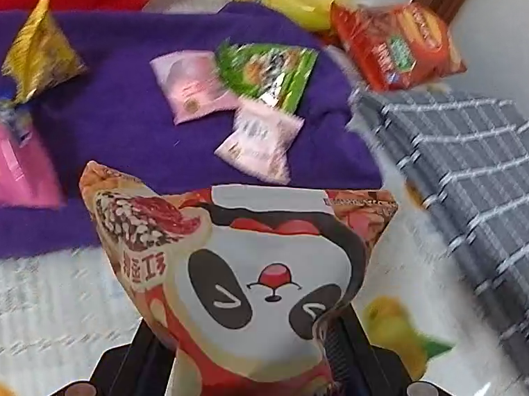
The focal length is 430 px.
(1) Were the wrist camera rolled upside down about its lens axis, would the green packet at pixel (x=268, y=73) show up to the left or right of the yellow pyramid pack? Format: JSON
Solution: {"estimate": "left"}
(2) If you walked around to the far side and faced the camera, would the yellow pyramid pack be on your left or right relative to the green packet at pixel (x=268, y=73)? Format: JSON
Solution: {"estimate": "right"}
